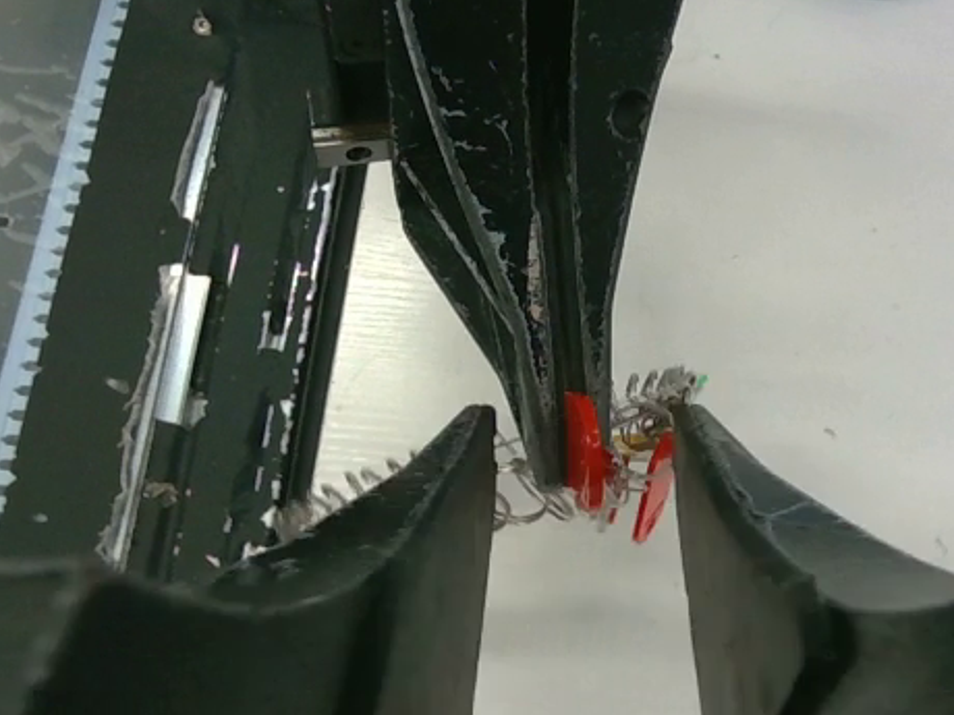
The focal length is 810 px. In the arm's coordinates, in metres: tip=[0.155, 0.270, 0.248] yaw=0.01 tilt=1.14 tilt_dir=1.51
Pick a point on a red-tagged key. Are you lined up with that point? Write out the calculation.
Red-tagged key: at (585, 454)
Where the gripper would land if lowered vertically: (575, 430)
Gap right in the picture ≈ 0.003 m
Gap up in the picture ≈ -0.004 m
Picture right, in the arm's axes = (cos(yaw), sin(yaw)) = (cos(0.01), sin(0.01)) = (1.000, 0.010)
Picture up, in the arm's axes = (-sin(yaw), cos(yaw)) = (-0.010, 1.000)
Move = gap right × picture right + gap up × picture up = 0.003 × (1.000, 0.010) + (-0.004) × (-0.010, 1.000) = (0.003, -0.004) m
Target = tip + move = (0.155, 0.270) + (0.003, -0.004) = (0.158, 0.266) m
Distance to move = √(0.003² + (-0.004)²) = 0.005 m
Lined up (within 0.02 m)? 0.005 < 0.02, so yes
